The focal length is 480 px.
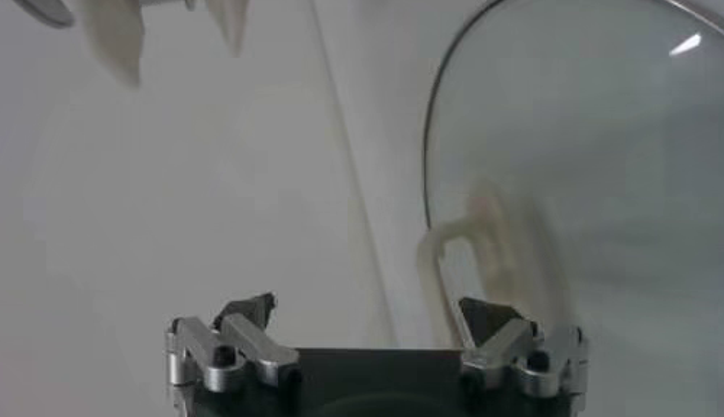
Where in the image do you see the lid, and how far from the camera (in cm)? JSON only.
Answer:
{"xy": [639, 193], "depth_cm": 20.5}

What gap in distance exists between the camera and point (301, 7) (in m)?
0.552

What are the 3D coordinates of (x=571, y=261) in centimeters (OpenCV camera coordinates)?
(11.0, 2.8, 25.6)

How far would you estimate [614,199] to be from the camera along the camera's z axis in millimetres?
217

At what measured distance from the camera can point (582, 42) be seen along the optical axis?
0.207 metres

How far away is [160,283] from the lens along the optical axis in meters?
0.531

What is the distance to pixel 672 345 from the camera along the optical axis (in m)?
0.211

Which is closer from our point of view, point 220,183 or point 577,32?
point 577,32

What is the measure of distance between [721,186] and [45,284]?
586 mm

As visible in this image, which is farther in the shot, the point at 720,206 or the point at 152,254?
the point at 152,254

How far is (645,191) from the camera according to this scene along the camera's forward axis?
0.202m

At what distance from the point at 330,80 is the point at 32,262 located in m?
0.385

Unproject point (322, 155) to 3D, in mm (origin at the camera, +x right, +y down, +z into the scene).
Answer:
(-47, -63, 562)

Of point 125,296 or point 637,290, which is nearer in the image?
point 637,290

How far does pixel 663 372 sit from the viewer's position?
21.9cm

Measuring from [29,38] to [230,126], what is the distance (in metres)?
0.231

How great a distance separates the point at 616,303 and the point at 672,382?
0.128ft

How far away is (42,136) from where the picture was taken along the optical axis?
50.1 centimetres
